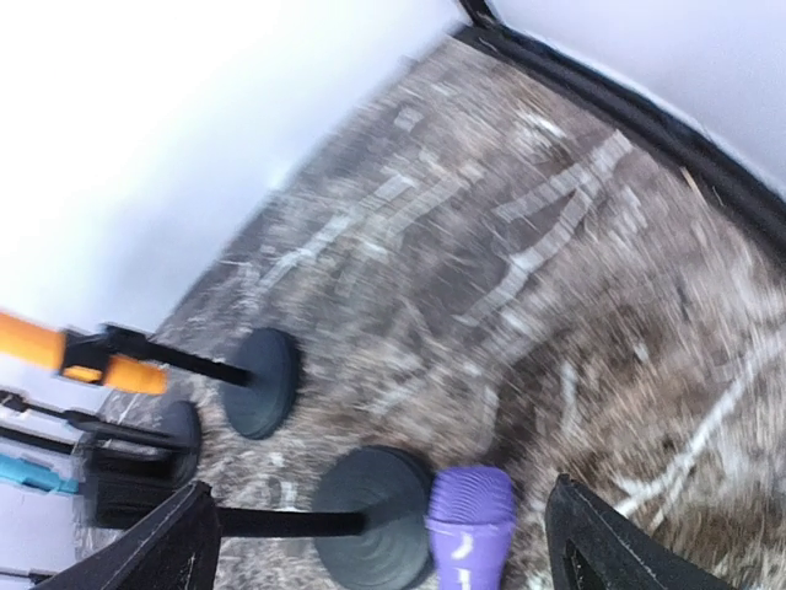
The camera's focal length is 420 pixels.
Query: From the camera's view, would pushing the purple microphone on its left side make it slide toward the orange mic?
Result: No.
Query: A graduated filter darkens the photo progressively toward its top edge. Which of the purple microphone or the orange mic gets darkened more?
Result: The orange mic.
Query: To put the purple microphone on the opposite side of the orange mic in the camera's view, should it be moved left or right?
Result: Left.
